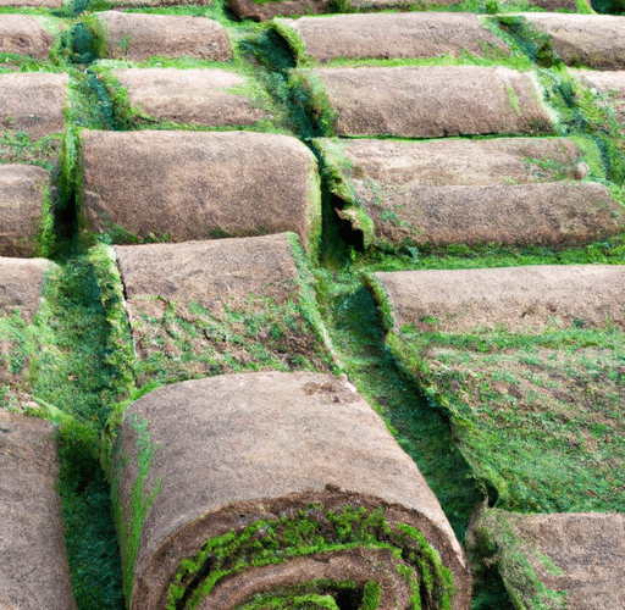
What's the physical length of the sod roll @ 425,100? [metres] Answer: 0.56 meters
how long the rolled sod @ 469,192 is? [metres] Answer: 0.61 meters
Range to the sod roll @ 425,100? [metres] Answer: 3.13 meters
